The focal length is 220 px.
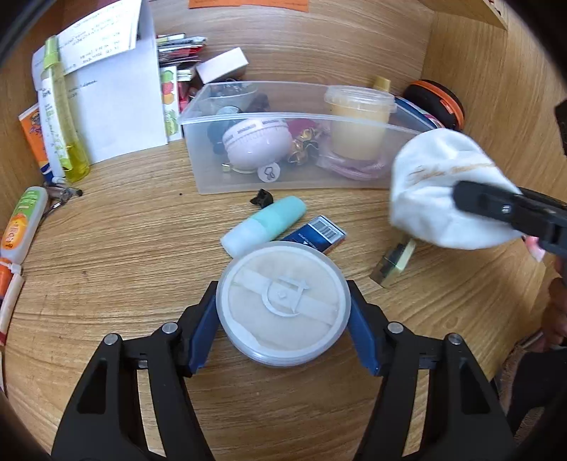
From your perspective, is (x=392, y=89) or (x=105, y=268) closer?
(x=105, y=268)

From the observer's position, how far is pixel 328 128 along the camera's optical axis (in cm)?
15.4

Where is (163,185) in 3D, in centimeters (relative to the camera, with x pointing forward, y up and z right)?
(19.3, 4.3, -12.0)

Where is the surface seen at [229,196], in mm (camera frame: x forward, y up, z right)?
(189, 29, -48)

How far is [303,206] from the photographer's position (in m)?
0.172

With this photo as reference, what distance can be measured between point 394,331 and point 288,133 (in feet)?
0.473

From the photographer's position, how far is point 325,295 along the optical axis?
0.098 metres

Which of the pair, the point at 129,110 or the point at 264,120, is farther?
the point at 129,110

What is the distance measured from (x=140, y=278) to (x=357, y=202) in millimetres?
194

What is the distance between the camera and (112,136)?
213mm

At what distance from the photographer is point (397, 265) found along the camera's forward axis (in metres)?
0.120

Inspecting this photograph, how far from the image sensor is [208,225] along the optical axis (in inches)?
6.44

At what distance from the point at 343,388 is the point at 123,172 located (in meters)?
0.300

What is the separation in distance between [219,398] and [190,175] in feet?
0.656

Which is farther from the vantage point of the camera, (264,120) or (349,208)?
(349,208)

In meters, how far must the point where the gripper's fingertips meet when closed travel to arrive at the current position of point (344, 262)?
0.049

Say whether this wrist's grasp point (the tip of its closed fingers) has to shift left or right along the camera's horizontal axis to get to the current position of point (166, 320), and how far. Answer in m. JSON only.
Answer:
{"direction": "left", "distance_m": 0.070}

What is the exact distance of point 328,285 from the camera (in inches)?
4.01

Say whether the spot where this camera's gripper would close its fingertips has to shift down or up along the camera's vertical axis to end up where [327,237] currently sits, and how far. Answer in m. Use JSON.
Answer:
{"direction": "up", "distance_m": 0.029}

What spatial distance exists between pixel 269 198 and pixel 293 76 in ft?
1.030

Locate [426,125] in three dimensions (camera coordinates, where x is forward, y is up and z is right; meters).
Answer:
(0.191, 0.121, 0.166)

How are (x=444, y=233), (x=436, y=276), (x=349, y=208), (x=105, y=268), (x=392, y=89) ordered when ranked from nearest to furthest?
(x=444, y=233) < (x=105, y=268) < (x=436, y=276) < (x=349, y=208) < (x=392, y=89)

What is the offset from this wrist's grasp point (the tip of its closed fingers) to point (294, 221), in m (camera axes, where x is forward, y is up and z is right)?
(0.035, 0.040, 0.009)

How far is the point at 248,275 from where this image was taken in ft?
0.336

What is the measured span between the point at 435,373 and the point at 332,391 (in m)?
0.058

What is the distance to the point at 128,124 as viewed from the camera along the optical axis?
8.39 inches

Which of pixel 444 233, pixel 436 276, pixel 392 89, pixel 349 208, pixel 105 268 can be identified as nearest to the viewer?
pixel 444 233
